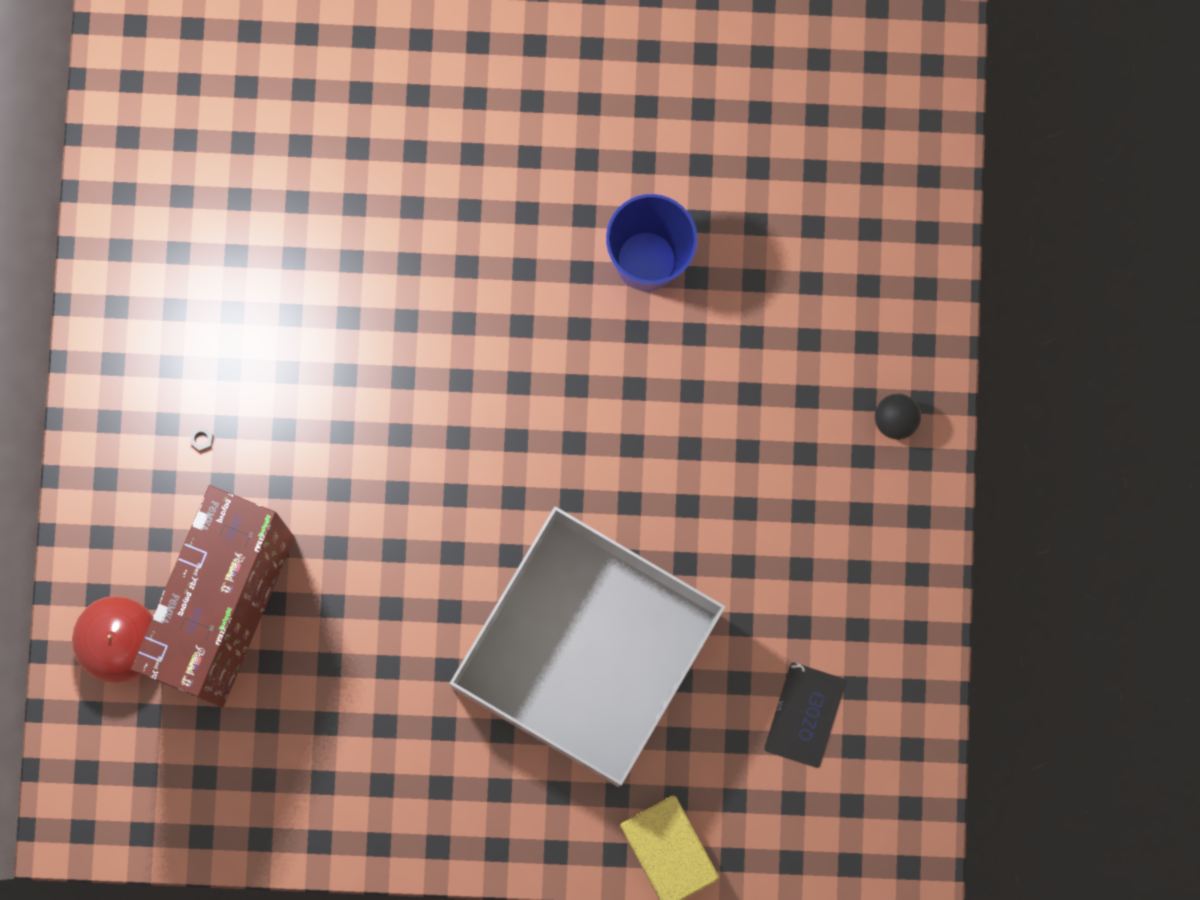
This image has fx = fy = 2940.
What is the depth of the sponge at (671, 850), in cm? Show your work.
Real size ~ 5.6 cm
Endpoints: (642, 866), (697, 837)
Apparent size = sqrt((697 - 642)**2 + (866 - 837)**2) = 62 px
Distance from the camera = focal length * real size / apparent size = 2940 * 5.6 / 62 = 265.5 cm
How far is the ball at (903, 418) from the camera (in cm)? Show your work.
Real size ~ 4.2 cm
Endpoints: (877, 406), (918, 426)
Apparent size = sqrt((918 - 877)**2 + (426 - 406)**2) = 46 px
Distance from the camera = focal length * real size / apparent size = 2940 * 4.2 / 46 = 268.4 cm
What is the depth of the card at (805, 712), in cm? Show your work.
Real size ~ 8.5 cm
Endpoints: (791, 759), (819, 670)
Apparent size = sqrt((819 - 791)**2 + (759 - 670)**2) = 93 px
Distance from the camera = focal length * real size / apparent size = 2940 * 8.5 / 93 = 268.7 cm
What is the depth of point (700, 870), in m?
2.640
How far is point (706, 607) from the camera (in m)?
2.686
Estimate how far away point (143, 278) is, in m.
2.729
